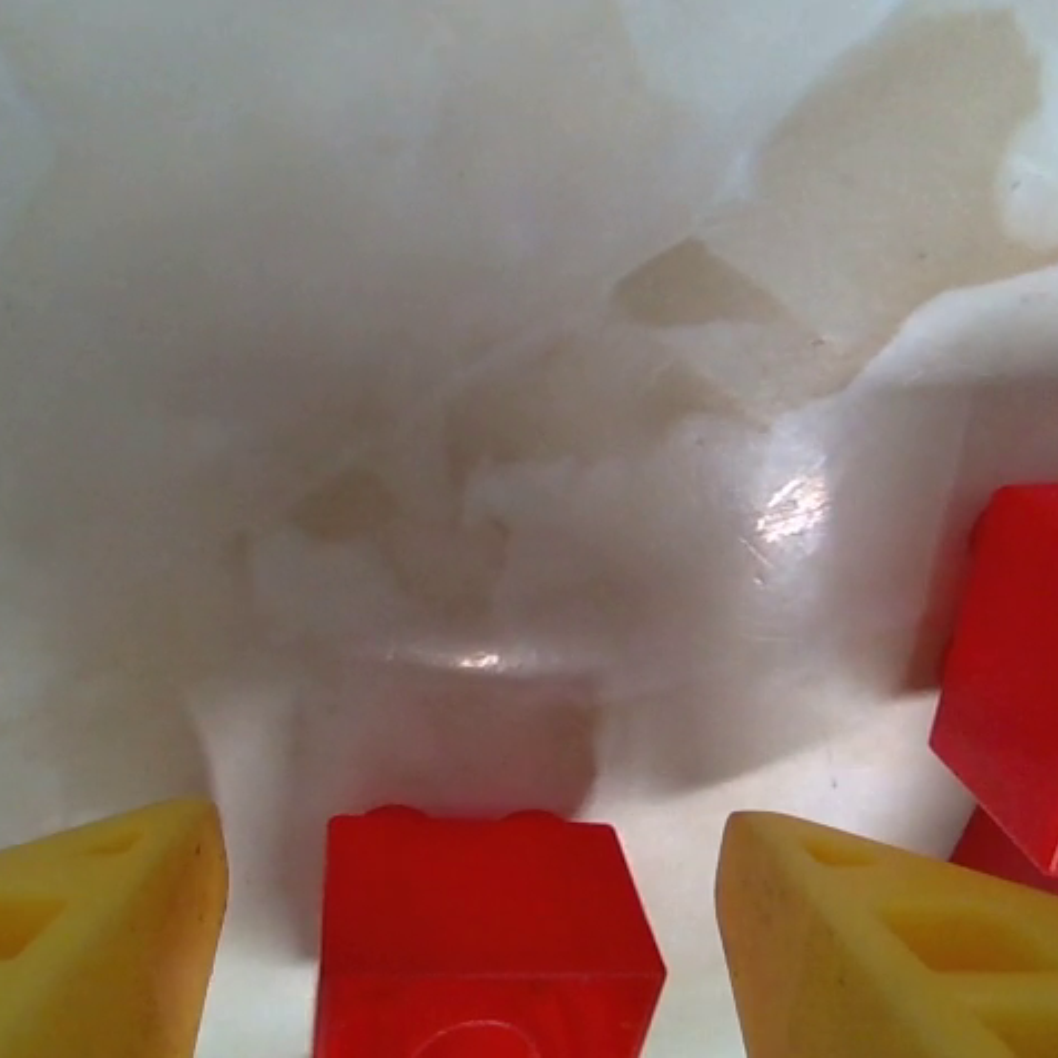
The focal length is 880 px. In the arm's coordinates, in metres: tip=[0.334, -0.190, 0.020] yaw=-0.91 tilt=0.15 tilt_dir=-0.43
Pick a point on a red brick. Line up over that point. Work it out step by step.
Red brick: at (483, 950)
Spot straight below the gripper: (475, 851)
Offset right in the image ≈ -0.001 m
Offset up in the image ≈ 0.000 m
Image right, in the arm's axes = (cos(yaw), sin(yaw)) = (cos(-0.91), sin(-0.91)) = (0.614, -0.790)
Image up, in the arm's axes = (-sin(yaw), cos(yaw)) = (0.790, 0.614)
Move = offset right * image right + offset up * image up = -0.001 * (0.614, -0.790) + 0.000 * (0.790, 0.614) = (-0.001, 0.001) m
New position = tip + move = (0.334, -0.190) + (-0.001, 0.001) = (0.333, -0.189) m
Distance to move = sqrt((-0.001)^2 + 0.001^2) = 0.001 m
Lined up already (within 0.02 m)? 0.001 < 0.02, so yes
